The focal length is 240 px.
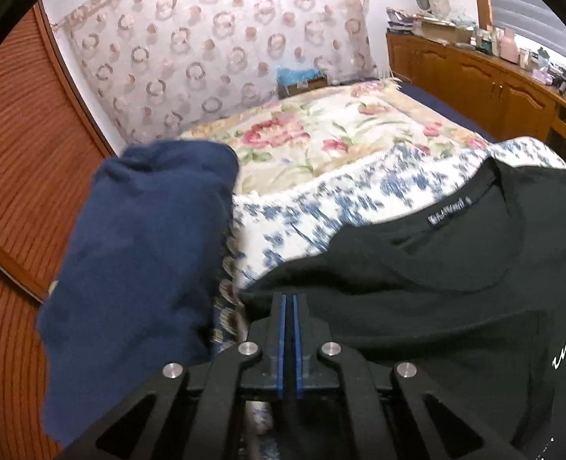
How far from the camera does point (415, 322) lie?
13.2 centimetres

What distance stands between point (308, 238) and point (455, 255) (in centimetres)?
12.3

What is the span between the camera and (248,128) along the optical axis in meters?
1.03

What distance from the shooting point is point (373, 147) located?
708mm

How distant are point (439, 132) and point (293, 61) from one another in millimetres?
1333

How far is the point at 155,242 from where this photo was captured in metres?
0.11

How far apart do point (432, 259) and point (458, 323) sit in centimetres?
5.3

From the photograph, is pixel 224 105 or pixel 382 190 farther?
pixel 224 105

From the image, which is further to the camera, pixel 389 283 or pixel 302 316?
pixel 389 283

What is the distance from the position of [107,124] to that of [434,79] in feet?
8.18

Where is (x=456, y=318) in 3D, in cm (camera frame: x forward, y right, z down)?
(12.3, 11.5, 5.8)

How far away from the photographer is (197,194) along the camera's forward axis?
0.13 meters

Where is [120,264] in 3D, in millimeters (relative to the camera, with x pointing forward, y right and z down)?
(109, -88, 18)

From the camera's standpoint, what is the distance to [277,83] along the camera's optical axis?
1634 mm

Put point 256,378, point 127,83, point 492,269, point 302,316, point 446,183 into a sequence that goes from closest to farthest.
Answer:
point 256,378
point 302,316
point 492,269
point 446,183
point 127,83

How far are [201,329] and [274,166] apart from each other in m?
0.70

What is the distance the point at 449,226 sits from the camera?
171 millimetres

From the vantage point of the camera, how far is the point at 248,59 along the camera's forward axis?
1.45 m

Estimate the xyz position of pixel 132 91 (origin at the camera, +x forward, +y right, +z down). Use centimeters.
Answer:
(133.8, -112.5, -104.1)

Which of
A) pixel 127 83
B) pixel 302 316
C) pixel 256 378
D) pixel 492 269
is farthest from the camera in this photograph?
pixel 127 83

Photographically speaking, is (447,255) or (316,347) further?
(447,255)

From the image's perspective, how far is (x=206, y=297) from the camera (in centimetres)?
11.1

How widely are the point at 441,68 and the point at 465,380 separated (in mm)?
1843
